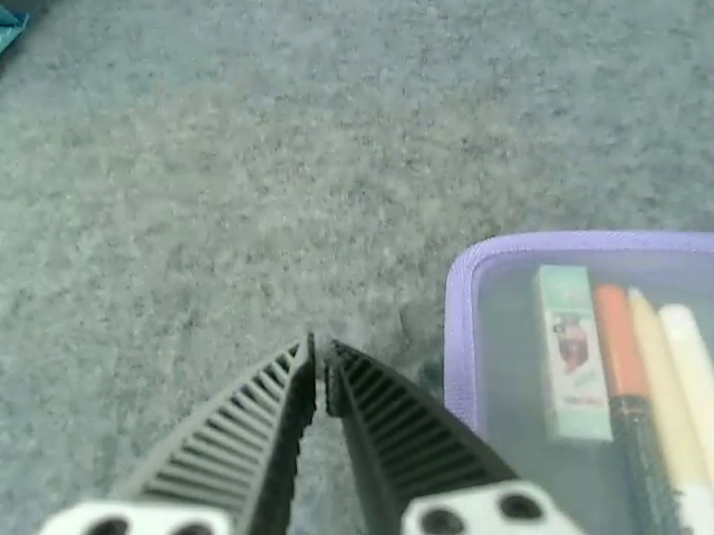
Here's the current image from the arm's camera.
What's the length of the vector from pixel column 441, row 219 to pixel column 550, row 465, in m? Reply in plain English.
The actual distance between pixel column 441, row 219 and pixel column 550, row 465 is close to 0.107 m.

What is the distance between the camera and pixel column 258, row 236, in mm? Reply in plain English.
Pixel column 258, row 236 is at a depth of 225 mm.

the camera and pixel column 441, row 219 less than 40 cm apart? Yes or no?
Yes.

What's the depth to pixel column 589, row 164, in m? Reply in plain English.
The estimated depth of pixel column 589, row 164 from the camera is 0.235 m.

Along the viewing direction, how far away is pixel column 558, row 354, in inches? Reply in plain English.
The camera is separated from pixel column 558, row 354 by 7.3 in.

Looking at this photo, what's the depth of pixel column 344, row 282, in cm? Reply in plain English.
Pixel column 344, row 282 sits 20.9 cm from the camera.

